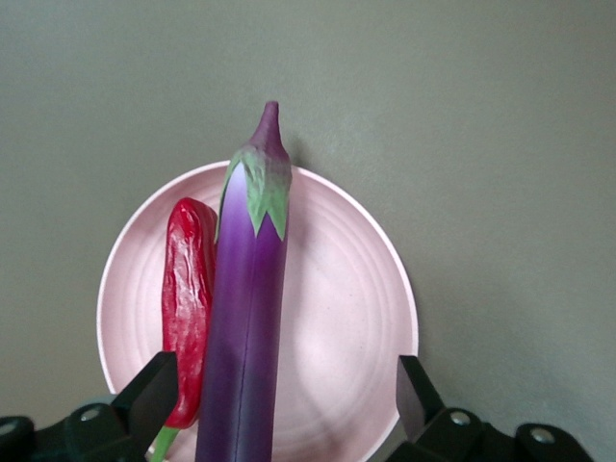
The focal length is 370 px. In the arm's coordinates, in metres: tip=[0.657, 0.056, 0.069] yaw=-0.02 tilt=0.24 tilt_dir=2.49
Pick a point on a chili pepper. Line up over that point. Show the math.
Chili pepper: at (191, 226)
Going straight down, the gripper lands at: (315, 340)
Error right in the image ≈ -0.068 m
Error up in the image ≈ 0.071 m
Image right, in the arm's axes = (cos(yaw), sin(yaw)) = (cos(-0.02), sin(-0.02)) = (1.000, -0.020)
Image up, in the arm's axes = (-sin(yaw), cos(yaw)) = (0.020, 1.000)
Move = error right * image right + error up * image up = -0.068 * (1.000, -0.020) + 0.071 * (0.020, 1.000) = (-0.067, 0.072) m
New position = tip + move = (0.657, 0.056) + (-0.067, 0.072) = (0.590, 0.128) m
Distance to move = sqrt((-0.067)^2 + 0.072^2) = 0.098 m
Already lined up (within 0.02 m)? 0.098 >= 0.02, so no
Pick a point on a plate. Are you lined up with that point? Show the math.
Plate: at (349, 317)
Going straight down, the gripper lands at: (315, 340)
Error right in the image ≈ 0.022 m
Error up in the image ≈ 0.014 m
Image right, in the arm's axes = (cos(yaw), sin(yaw)) = (cos(-0.02), sin(-0.02)) = (1.000, -0.020)
Image up, in the arm's axes = (-sin(yaw), cos(yaw)) = (0.020, 1.000)
Move = error right * image right + error up * image up = 0.022 * (1.000, -0.020) + 0.014 * (0.020, 1.000) = (0.022, 0.014) m
New position = tip + move = (0.657, 0.056) + (0.022, 0.014) = (0.679, 0.070) m
Distance to move = sqrt(0.022^2 + 0.014^2) = 0.026 m
Lined up (within 0.02 m)? 0.026 >= 0.02, so no
